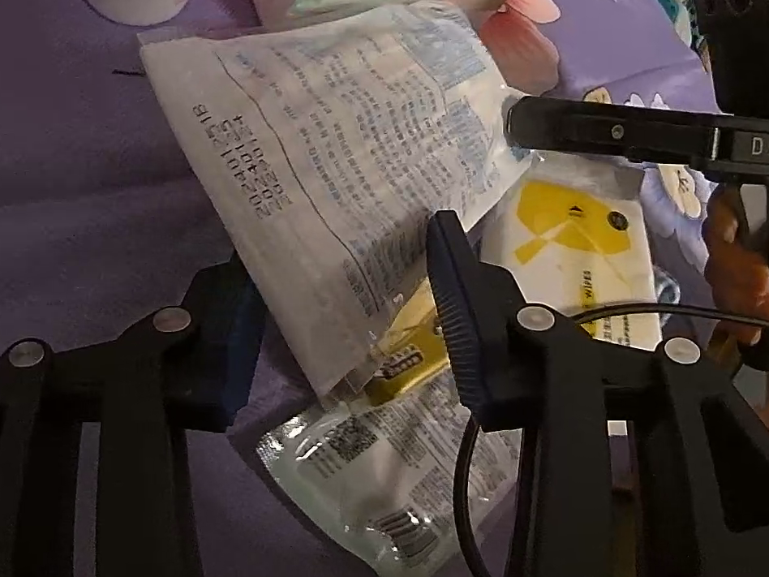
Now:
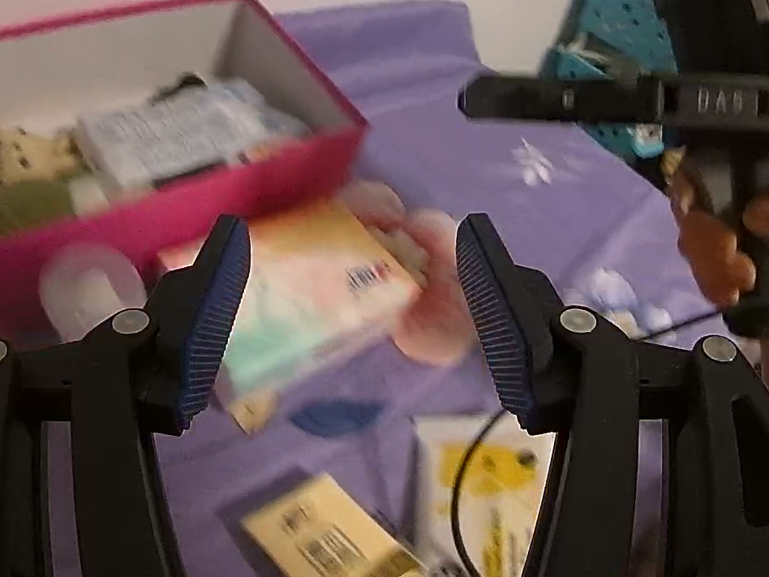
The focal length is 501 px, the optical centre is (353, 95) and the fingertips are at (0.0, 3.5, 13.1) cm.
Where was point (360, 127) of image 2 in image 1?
out of view
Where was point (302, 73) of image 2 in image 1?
out of view
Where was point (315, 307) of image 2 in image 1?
out of view
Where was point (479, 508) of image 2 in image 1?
[566, 263]
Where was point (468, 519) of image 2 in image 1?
[554, 276]
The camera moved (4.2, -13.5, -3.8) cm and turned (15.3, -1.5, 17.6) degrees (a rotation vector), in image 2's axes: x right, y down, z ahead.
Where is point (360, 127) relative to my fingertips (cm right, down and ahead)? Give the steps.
Same point in image 1: out of view, so can't triangulate
Depth ~ 32.3 cm
Right of the camera = (x - centre x) * depth / focal length = (360 - 353) * 32.3 / 501 = 0.5 cm
Down from the camera = (y - centre y) * depth / focal length = (127 - 95) * 32.3 / 501 = 2.1 cm
Offset = (right, down, depth) - fingertips = (0.5, 2.1, 32.3) - (0.0, 3.5, 13.1) = (0.5, -1.4, 19.2) cm
Between the fingers? no
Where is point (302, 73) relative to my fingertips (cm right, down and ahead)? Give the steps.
Same point in image 1: out of view, so can't triangulate
Depth ~ 36.9 cm
Right of the camera = (x - centre x) * depth / focal length = (302 - 353) * 36.9 / 501 = -3.8 cm
Down from the camera = (y - centre y) * depth / focal length = (73 - 95) * 36.9 / 501 = -1.6 cm
Offset = (right, down, depth) - fingertips = (-3.8, -1.6, 36.9) - (0.0, 3.5, 13.1) = (-3.8, -5.1, 23.8) cm
Between the fingers? no
